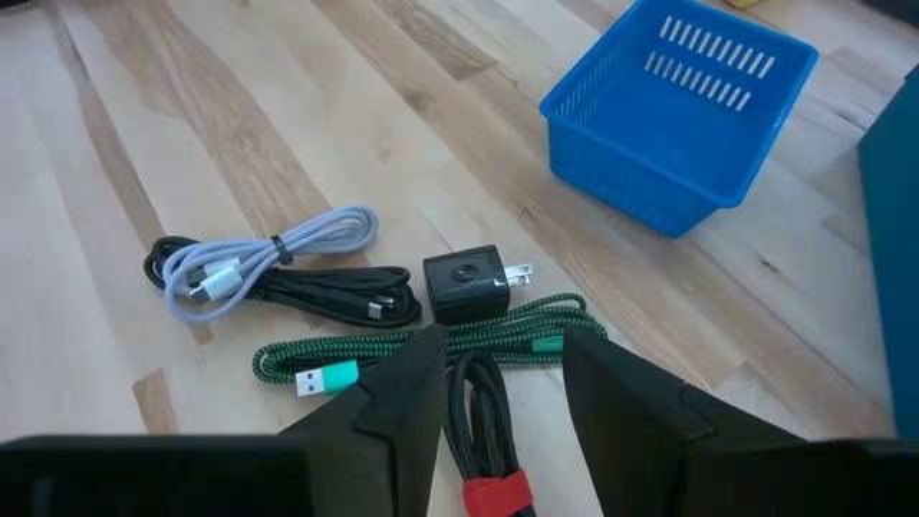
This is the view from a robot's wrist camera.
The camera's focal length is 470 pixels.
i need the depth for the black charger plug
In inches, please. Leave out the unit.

9.1

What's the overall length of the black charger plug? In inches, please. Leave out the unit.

2.1

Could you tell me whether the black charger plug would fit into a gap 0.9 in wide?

No

